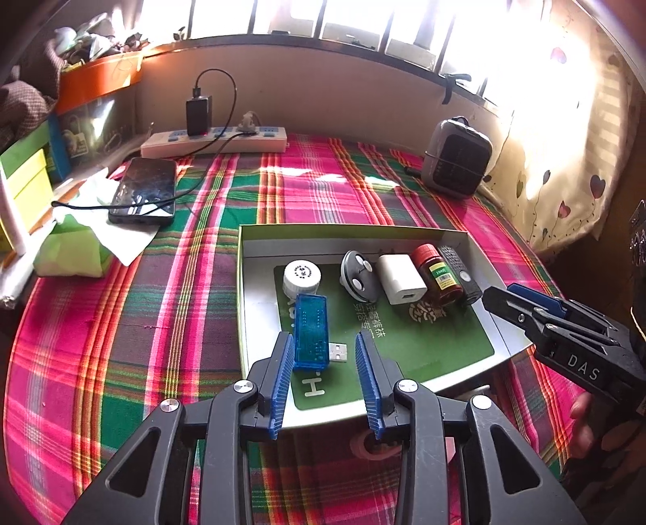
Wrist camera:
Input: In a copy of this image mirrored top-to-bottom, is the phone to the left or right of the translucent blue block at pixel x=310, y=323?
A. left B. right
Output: A. left
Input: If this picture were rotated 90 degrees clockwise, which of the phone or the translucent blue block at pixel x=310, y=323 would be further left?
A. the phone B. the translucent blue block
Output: B. the translucent blue block
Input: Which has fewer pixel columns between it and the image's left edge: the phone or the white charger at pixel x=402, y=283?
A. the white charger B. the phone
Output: B. the phone
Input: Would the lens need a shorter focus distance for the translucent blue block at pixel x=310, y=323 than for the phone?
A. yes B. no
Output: A. yes
